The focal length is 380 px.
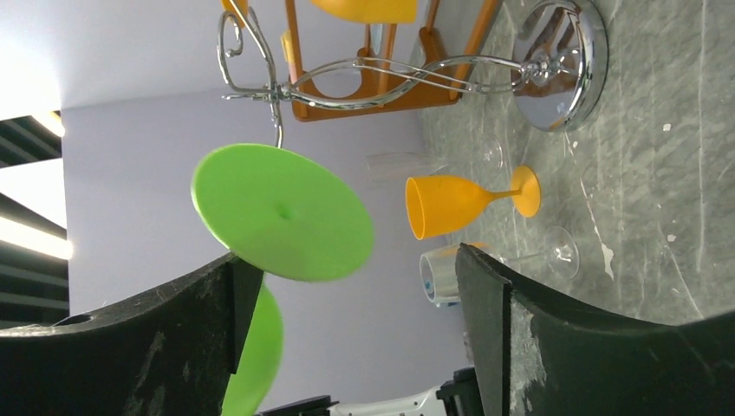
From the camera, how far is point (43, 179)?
1059 millimetres

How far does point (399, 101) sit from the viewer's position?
2.223 feet

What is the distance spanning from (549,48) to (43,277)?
9.917 ft

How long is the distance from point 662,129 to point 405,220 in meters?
0.647

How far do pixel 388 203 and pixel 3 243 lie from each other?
239.0 centimetres

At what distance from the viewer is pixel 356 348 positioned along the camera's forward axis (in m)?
0.851

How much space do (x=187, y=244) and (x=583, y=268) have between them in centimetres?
80.3

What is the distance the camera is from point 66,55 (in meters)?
0.756

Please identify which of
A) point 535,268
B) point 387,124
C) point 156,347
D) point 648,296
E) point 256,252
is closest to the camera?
point 156,347

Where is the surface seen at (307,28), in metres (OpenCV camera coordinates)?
(-0.147, -0.390, 0.821)

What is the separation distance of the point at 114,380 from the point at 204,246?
881mm

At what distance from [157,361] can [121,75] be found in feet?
3.250

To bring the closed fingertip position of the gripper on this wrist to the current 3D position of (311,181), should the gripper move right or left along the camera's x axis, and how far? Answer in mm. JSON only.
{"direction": "left", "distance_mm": 21}

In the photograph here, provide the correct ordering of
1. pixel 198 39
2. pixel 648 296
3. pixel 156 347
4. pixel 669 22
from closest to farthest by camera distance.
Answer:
pixel 156 347 → pixel 669 22 → pixel 648 296 → pixel 198 39

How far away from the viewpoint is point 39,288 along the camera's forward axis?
2272mm

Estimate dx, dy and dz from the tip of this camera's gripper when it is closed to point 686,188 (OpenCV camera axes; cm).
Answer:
(25.9, -3.3, 15.2)

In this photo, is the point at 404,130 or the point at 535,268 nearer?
the point at 535,268

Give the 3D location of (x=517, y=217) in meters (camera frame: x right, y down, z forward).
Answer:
(0.217, 0.018, 0.567)

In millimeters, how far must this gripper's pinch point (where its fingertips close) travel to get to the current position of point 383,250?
765

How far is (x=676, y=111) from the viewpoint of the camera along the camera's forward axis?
11.79 inches

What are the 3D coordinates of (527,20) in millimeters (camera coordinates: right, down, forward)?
(183, -222, 446)

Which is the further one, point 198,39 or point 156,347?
point 198,39

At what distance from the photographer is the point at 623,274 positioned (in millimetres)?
379

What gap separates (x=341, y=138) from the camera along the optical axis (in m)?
0.965

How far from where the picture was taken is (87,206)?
2.845 ft

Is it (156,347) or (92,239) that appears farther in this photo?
(92,239)

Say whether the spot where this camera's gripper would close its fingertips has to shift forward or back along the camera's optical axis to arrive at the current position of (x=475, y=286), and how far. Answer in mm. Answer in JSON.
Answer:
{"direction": "back", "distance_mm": 30}
